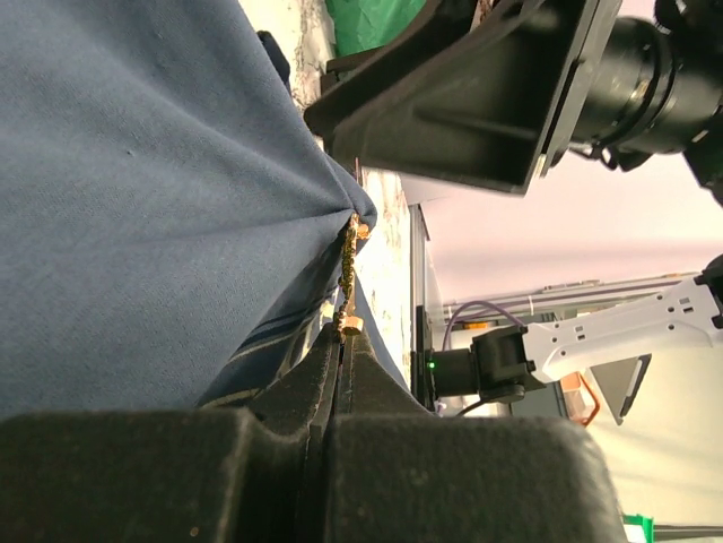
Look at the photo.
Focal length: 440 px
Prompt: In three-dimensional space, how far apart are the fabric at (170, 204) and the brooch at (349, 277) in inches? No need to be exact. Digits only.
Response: 2

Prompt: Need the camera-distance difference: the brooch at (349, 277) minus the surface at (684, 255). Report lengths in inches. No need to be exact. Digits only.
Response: -26

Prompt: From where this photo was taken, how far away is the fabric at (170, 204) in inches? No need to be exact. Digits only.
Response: 5

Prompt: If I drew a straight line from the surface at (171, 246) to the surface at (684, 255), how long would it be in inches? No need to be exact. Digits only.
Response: 37

